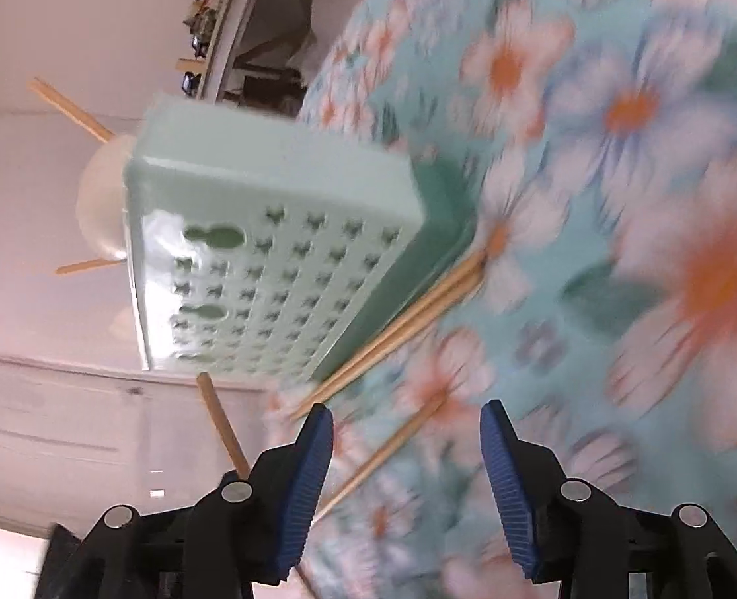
Prompt: Which is closest to the camera between pixel (636, 244) and pixel (79, 308)?
Response: pixel (636, 244)

Prompt: For this image, determine the depth of pixel (667, 178). I need it in centimetres. Just the number.
Response: 7.4

Prompt: What is the distance between the camera and pixel (695, 173)? I need it in centimetres. Just the number.
Response: 6.7

